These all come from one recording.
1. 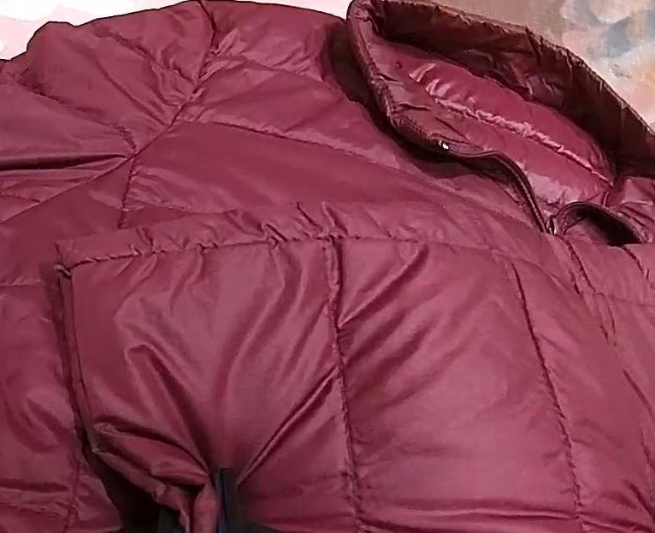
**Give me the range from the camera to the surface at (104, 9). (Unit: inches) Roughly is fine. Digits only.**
12

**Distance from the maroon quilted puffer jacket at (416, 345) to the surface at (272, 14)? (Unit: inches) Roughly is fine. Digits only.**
9

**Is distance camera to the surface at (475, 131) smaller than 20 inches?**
yes

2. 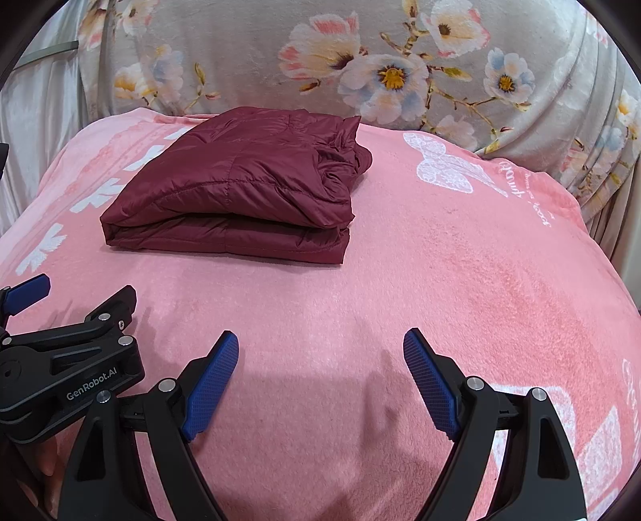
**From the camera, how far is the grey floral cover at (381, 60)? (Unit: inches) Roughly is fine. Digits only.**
16

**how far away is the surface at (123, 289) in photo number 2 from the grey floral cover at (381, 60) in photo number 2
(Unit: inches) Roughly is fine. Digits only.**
24

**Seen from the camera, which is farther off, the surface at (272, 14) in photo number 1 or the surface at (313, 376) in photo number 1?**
surface at (272, 14) in photo number 1

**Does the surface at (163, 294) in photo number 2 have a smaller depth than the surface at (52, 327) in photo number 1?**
no

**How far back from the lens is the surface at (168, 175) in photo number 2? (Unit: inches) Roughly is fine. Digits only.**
7

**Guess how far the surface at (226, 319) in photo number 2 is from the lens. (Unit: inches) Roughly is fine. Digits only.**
6

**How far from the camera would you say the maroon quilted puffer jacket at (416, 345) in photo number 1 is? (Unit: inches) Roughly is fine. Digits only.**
5

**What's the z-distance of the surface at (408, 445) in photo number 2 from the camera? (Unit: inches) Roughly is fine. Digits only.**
4

